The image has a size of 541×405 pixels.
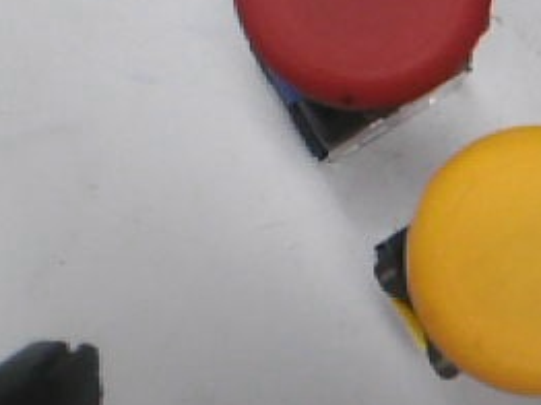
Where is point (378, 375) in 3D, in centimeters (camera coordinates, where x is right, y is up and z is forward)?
(2.3, -3.7, 21.5)

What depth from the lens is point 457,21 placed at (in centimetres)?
14.7

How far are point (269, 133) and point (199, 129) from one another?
15mm

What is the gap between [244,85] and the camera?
22.3 centimetres

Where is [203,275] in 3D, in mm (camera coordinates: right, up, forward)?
(-14, -15, 221)

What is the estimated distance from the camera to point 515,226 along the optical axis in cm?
14.1

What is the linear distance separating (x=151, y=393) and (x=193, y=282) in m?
0.02

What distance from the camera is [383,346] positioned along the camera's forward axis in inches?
8.50

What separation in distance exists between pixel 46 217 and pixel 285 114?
55mm

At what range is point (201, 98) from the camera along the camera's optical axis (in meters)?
0.22

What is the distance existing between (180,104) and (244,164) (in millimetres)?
19

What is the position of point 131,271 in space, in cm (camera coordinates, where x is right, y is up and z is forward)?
(-2.9, -1.4, 22.2)

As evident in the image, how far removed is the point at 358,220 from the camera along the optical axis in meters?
0.22

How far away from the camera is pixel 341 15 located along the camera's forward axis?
0.486 feet

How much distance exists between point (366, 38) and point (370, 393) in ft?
0.31

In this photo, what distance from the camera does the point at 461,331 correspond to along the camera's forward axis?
14.1 cm

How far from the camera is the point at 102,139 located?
22.5 cm
